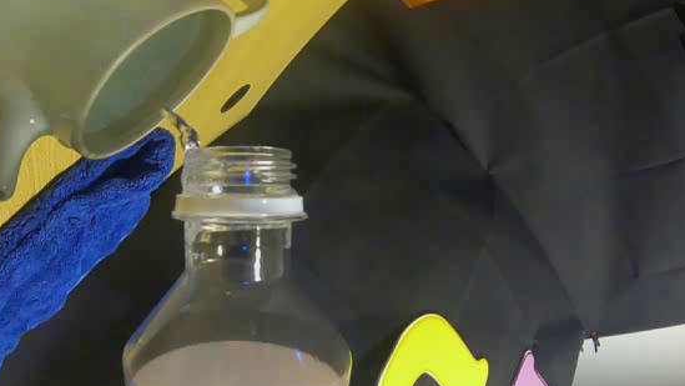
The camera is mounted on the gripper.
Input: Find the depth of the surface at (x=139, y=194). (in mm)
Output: 276mm
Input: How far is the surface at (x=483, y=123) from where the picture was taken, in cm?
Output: 78.3cm
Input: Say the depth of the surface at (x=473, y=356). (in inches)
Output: 28.5in
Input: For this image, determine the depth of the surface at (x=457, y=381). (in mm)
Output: 678mm
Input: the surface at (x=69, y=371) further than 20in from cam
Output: no
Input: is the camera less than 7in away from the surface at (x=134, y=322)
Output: no
